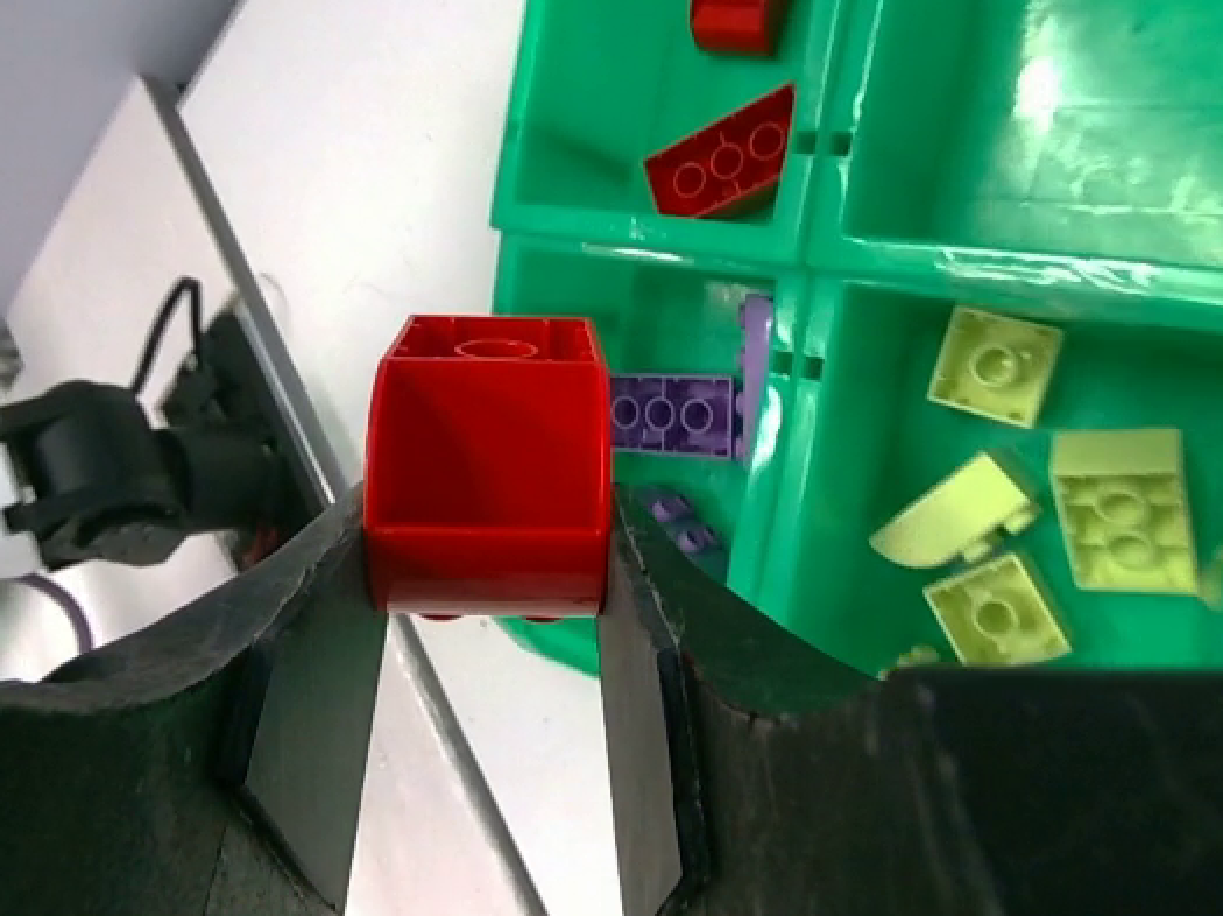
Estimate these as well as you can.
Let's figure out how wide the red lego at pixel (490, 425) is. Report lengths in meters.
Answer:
I'd estimate 0.032 m.
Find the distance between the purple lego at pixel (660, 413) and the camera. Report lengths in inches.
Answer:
Roughly 14.3 in.
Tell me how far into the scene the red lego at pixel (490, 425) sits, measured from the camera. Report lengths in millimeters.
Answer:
Approximately 124 mm.
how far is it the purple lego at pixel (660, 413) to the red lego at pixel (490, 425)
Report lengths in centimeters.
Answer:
Close to 24.6 cm.
